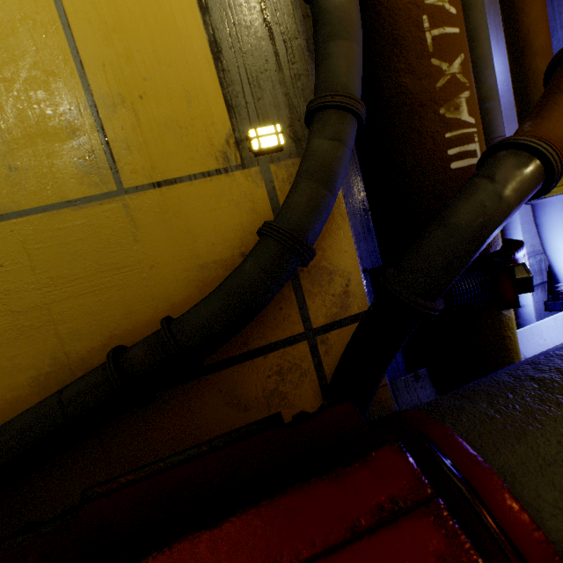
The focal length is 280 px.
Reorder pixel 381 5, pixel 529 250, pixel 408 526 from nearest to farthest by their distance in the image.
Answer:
pixel 408 526
pixel 381 5
pixel 529 250

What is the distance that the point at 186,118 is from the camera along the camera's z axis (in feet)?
4.98

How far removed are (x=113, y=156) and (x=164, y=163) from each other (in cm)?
25

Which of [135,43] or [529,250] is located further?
[529,250]

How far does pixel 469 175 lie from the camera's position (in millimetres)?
1617

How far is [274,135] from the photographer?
5.08 ft

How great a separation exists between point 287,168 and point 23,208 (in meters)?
1.36

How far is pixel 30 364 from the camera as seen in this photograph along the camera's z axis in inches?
56.4

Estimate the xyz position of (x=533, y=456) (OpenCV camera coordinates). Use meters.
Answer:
(0.70, 0.48, 0.78)

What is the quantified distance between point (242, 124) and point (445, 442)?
171cm

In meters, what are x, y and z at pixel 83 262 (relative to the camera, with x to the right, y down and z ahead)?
(-1.02, -0.10, 1.45)

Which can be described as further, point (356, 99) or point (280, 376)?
point (280, 376)

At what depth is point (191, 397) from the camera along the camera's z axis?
5.32ft

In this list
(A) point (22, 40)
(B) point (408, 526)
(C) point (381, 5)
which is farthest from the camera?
(C) point (381, 5)

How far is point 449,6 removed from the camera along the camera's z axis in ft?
5.03

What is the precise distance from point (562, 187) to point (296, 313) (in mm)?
2320

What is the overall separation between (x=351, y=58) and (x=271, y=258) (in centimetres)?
109

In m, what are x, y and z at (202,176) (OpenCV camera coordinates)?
(-0.43, -0.58, 1.55)

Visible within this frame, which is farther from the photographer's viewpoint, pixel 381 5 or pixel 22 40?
pixel 381 5

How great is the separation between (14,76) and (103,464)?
6.58 ft

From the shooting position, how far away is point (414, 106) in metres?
1.59

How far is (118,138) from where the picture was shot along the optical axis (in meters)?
1.45

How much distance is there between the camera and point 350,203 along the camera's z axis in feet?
7.33
